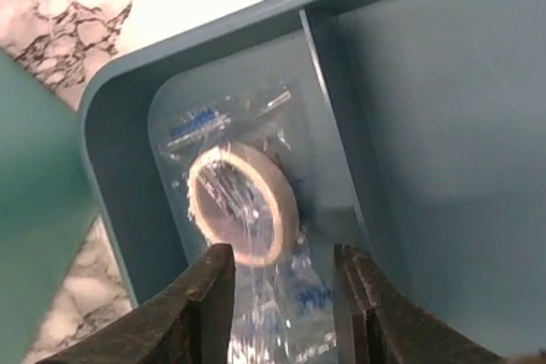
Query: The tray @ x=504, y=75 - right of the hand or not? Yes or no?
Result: Yes
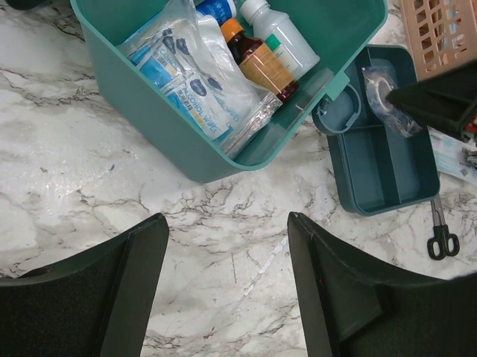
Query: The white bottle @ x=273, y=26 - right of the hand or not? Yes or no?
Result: Yes
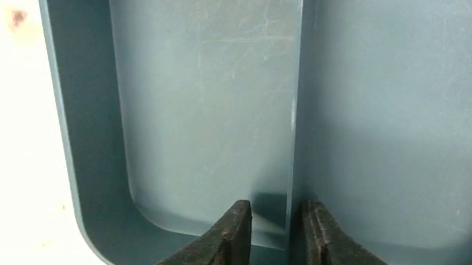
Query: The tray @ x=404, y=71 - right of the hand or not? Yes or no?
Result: Yes
